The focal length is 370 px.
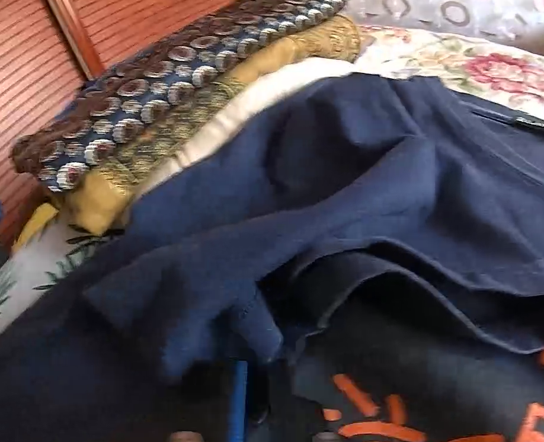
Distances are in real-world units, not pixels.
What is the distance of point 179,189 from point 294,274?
0.082 m

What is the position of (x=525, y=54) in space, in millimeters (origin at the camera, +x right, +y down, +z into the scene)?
(809, -572, 893)

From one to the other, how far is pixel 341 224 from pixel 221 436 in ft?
0.253

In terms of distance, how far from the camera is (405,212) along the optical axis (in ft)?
0.453

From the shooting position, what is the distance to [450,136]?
177 millimetres

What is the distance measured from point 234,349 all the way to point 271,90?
0.536ft

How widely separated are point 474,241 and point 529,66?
1095 mm

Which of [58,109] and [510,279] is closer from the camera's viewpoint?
[510,279]

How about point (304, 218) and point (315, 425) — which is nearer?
point (315, 425)

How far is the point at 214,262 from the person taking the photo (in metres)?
0.114

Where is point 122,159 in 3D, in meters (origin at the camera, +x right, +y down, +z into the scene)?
(-0.077, -0.034, 0.181)

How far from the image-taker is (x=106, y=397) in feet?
0.405

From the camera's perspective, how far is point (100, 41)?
25.99 inches

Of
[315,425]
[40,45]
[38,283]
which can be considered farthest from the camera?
[40,45]

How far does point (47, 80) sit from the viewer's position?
1.957 feet

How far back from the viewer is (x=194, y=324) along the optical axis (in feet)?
0.345

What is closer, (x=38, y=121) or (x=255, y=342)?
(x=255, y=342)

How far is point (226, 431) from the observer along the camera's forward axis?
7.1 cm

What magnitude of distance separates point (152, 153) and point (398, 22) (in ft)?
6.464

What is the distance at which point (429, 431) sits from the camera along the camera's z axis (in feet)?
0.310

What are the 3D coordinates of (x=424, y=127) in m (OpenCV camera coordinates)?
(0.081, -0.053, 0.183)

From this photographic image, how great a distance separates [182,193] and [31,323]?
10.3 centimetres

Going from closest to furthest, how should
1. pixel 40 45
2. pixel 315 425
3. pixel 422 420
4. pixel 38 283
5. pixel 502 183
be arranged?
1. pixel 315 425
2. pixel 422 420
3. pixel 502 183
4. pixel 38 283
5. pixel 40 45
